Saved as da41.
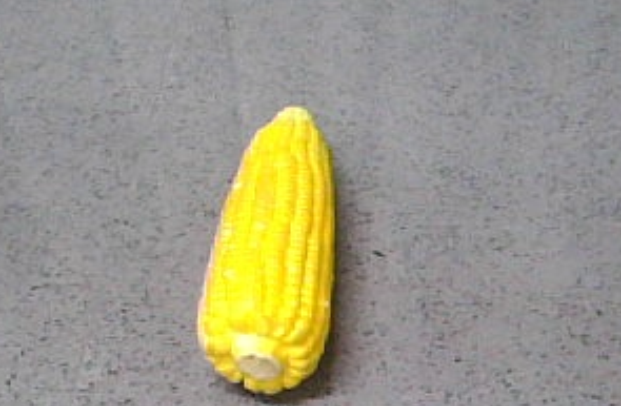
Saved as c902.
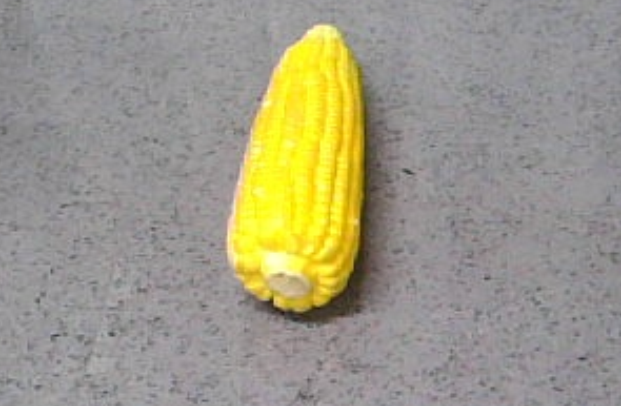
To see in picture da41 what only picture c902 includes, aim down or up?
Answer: down
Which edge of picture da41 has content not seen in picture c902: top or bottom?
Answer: top
